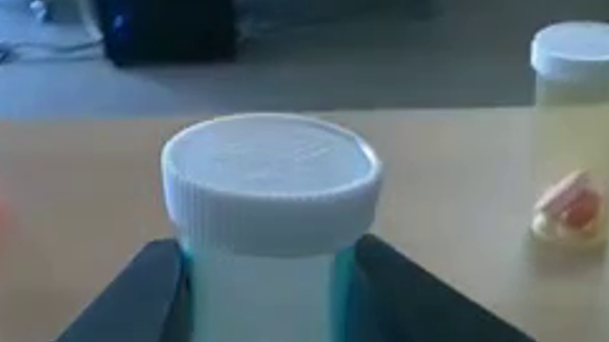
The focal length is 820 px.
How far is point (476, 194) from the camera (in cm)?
27.3
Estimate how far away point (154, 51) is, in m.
2.911
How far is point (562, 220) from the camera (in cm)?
24.0
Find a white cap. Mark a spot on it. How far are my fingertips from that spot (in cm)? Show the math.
Where the fingertips would meet: at (270, 272), depth: about 10.9 cm
White cap: at (270, 177), depth: about 9.5 cm
Forward = object depth - fingertip depth = 9.5 - 10.9 = -1.4 cm
Right of the fingertips: about -0.1 cm
Down from the fingertips: about -1.3 cm
Distance = sqrt(forward^2 + right^2 + down^2) = sqrt((-1.4)^2 + (-0.1)^2 + (-1.3)^2) = 1.9 cm
